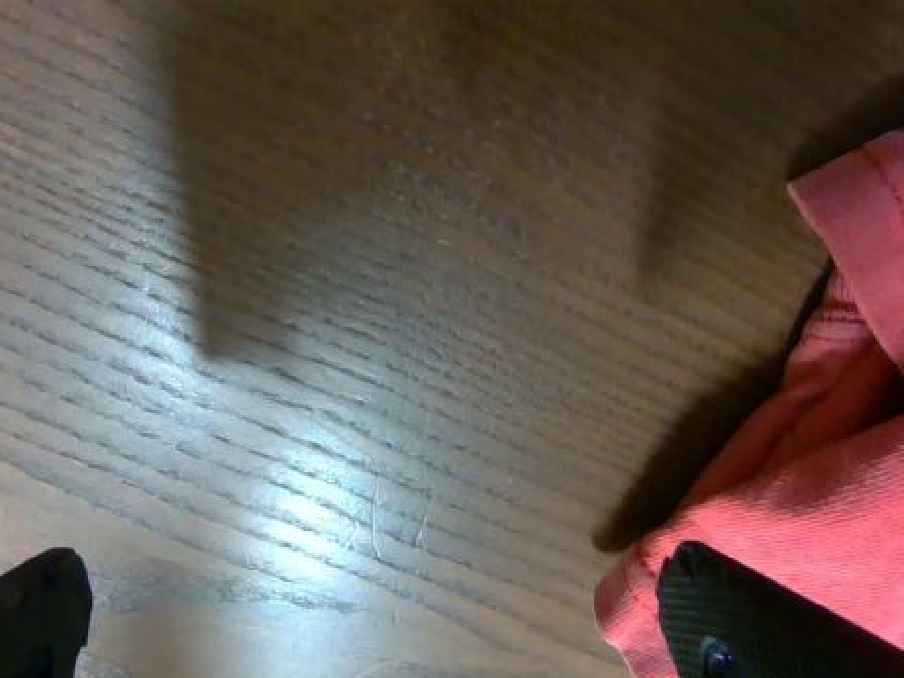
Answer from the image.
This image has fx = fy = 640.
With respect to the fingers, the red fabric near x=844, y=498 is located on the right.
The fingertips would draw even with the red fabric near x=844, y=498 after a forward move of 0.020 meters.
